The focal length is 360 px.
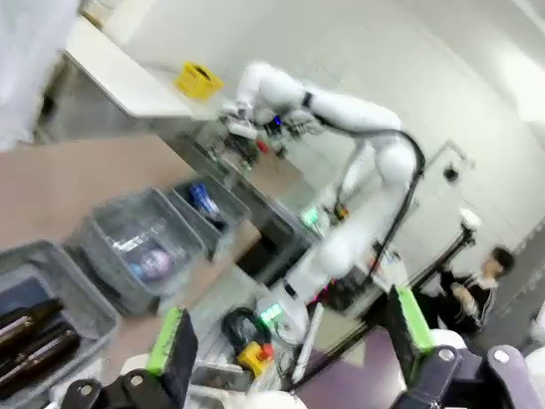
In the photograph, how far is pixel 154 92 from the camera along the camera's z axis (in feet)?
5.651

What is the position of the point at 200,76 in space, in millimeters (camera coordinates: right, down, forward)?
(-465, -833, 2222)

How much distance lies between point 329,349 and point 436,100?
279.7 cm

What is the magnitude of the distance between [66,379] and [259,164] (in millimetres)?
2167

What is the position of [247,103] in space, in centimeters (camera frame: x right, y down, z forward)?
(-7.2, -29.5, 102.7)

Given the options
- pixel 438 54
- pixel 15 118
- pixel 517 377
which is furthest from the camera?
pixel 438 54

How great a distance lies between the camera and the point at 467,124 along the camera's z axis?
3076 millimetres

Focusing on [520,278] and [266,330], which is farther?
[520,278]

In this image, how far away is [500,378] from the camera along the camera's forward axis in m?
0.077

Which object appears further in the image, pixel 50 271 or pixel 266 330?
pixel 266 330

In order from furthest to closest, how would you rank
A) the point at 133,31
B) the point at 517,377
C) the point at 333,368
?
the point at 133,31 > the point at 333,368 > the point at 517,377

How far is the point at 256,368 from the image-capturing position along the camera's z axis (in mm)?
913

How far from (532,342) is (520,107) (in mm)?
2661

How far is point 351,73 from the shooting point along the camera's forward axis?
10.570 feet

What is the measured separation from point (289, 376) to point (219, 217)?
1.856ft

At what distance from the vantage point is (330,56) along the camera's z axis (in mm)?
3226

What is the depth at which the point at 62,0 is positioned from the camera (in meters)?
0.607

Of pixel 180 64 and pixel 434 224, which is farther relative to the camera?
pixel 434 224

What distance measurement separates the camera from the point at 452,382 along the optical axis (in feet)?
0.288

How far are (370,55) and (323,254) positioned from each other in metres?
2.705

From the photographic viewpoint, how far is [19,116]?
2.437 ft

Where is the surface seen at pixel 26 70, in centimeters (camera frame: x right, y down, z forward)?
(-56.4, -31.1, 65.4)

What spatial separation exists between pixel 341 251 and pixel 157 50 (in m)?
1.918
